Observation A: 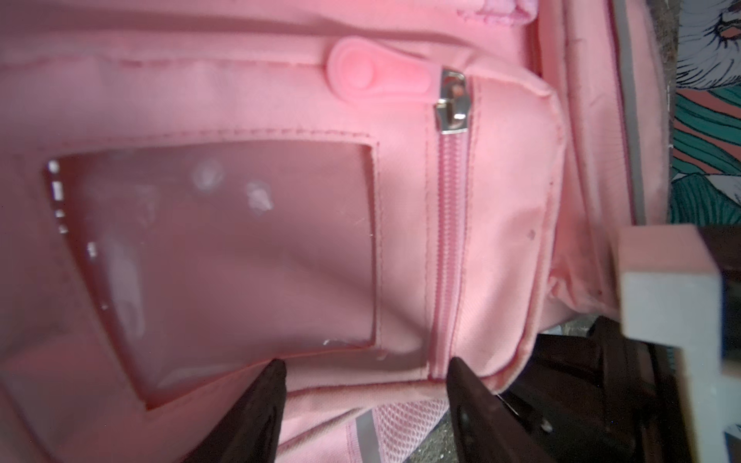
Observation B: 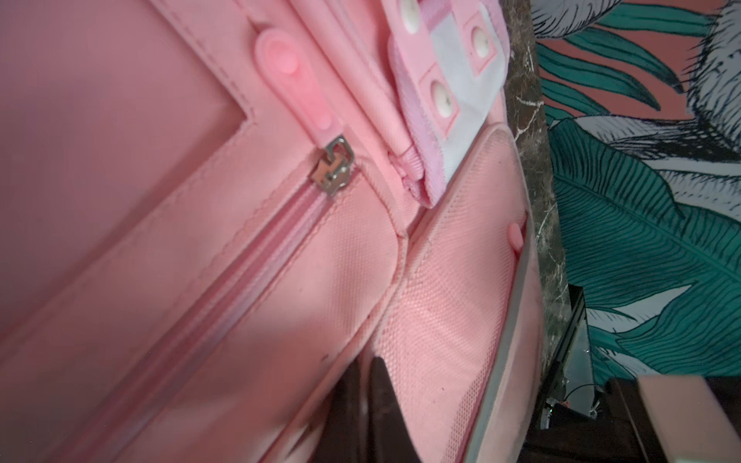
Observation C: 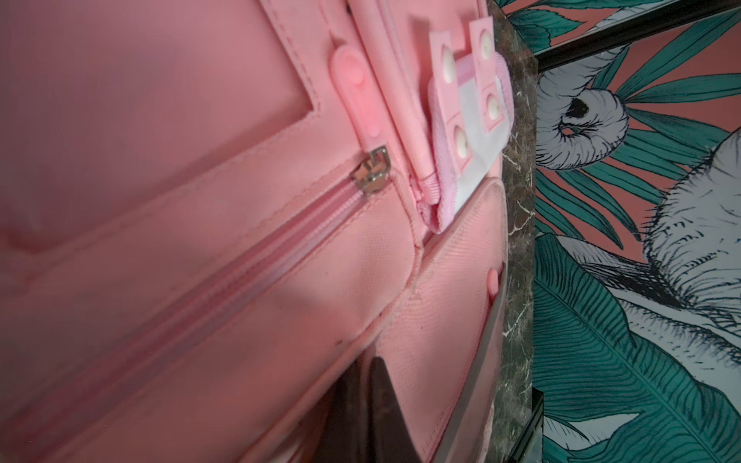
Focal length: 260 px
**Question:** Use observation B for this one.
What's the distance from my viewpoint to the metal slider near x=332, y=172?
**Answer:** 8.0 cm.

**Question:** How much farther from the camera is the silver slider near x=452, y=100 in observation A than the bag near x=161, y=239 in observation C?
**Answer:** 2.1 cm.

